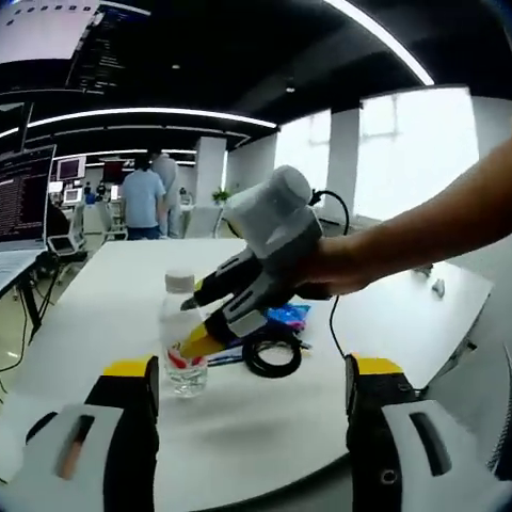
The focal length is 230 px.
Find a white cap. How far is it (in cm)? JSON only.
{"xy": [178, 280], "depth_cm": 22.5}
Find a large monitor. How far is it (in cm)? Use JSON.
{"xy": [72, 168], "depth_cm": 242.5}
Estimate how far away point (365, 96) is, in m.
2.247
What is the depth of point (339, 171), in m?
3.041
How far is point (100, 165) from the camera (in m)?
5.086
